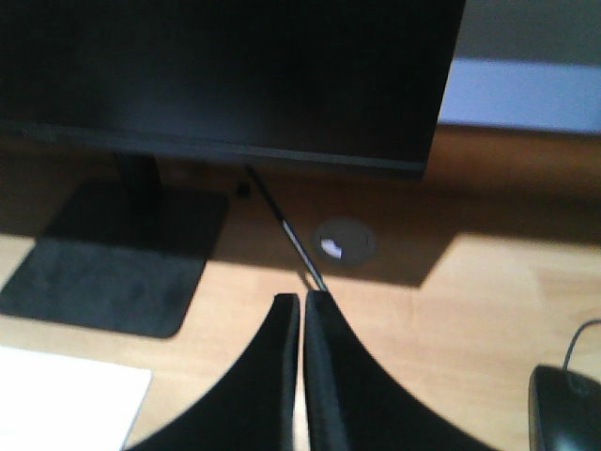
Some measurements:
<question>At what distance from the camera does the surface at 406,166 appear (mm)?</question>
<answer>313 mm</answer>
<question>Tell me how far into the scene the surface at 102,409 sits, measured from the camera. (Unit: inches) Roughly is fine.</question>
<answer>14 in</answer>
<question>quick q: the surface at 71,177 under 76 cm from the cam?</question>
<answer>Yes</answer>
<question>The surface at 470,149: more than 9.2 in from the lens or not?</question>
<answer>Yes</answer>
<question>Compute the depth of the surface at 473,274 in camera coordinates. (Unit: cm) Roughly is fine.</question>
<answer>46 cm</answer>
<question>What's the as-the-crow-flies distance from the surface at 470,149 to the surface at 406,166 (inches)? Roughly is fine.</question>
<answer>9 in</answer>
